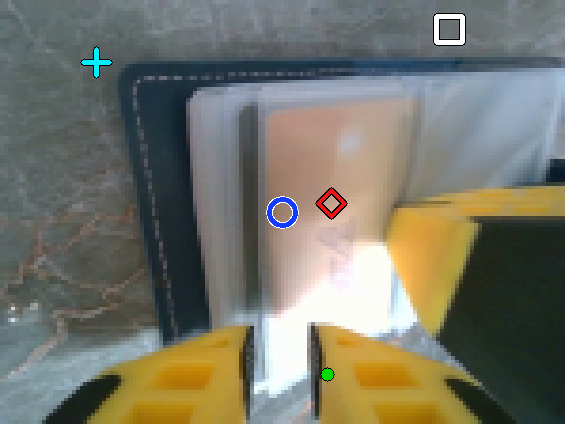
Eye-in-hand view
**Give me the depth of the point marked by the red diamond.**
It's roughly 97 mm from the lens.

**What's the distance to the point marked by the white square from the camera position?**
It's 108 mm away.

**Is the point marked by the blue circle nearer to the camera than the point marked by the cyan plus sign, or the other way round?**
The point marked by the cyan plus sign is in front.

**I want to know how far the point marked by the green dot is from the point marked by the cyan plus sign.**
About 79 mm, straight-line.

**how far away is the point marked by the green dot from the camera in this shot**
Its depth is about 72 mm.

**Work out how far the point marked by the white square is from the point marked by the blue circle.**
Best guess: 80 mm.

